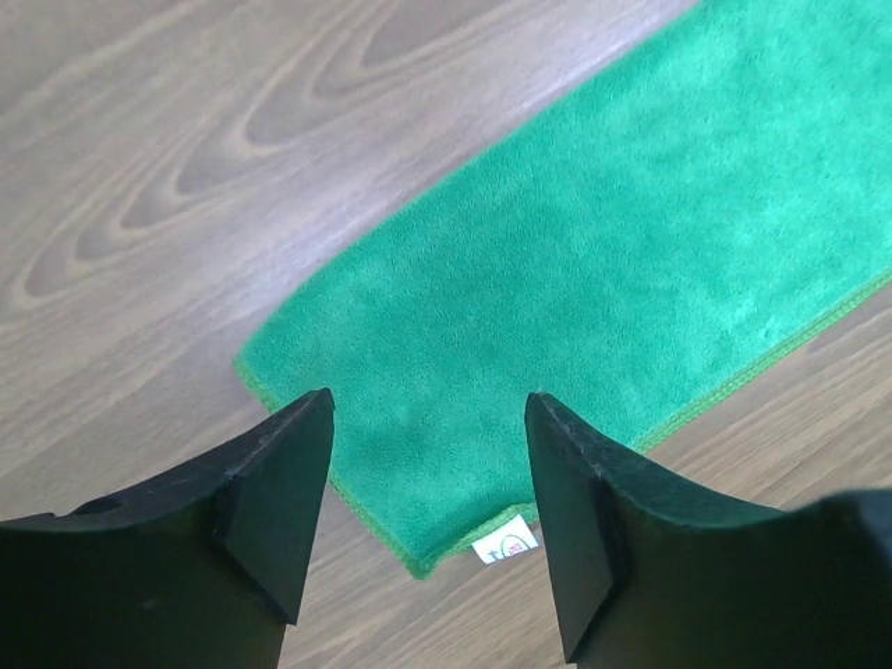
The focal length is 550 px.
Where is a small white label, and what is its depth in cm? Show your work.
Position in the image: (505, 540)
Opposite edges: (480, 559), (528, 529)
Size in the image = sqrt((528 - 480)**2 + (559 - 529)**2) = 57 px
Actual size ~ 2.6 cm
Distance = focal length * actual size / size in the image = 550 * 2.6 / 57 = 25.1 cm
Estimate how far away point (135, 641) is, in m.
0.06
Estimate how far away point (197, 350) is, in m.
0.23
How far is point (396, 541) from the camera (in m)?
0.25
